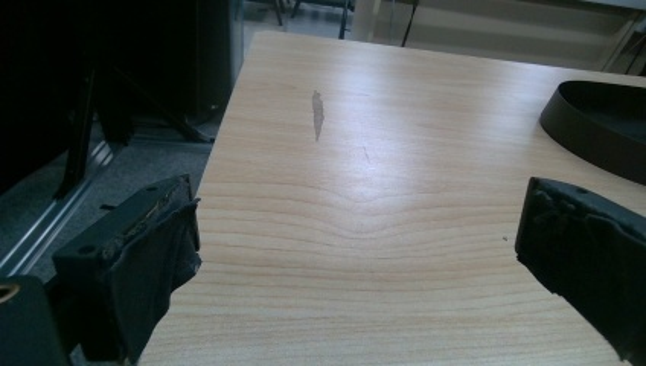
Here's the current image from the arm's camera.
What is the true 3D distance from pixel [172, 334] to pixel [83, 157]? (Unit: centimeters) The direct distance between pixel [172, 334] and pixel [83, 157] works out to 119.3 cm.
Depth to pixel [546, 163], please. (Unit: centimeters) Measured from the camera, pixel [546, 163] is 26.3 cm away.
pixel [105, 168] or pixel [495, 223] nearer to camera Depth-wise, of pixel [105, 168] and pixel [495, 223], the nearer is pixel [495, 223].
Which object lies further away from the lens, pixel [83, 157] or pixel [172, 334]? From the camera's viewpoint, the farther of pixel [83, 157] and pixel [172, 334] is pixel [83, 157].
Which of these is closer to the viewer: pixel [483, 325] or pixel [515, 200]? Between pixel [483, 325] and pixel [515, 200], the lens is nearest to pixel [483, 325].
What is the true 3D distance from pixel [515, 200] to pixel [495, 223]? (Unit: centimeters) The real-world distance between pixel [515, 200] and pixel [495, 223] is approximately 3.5 cm.
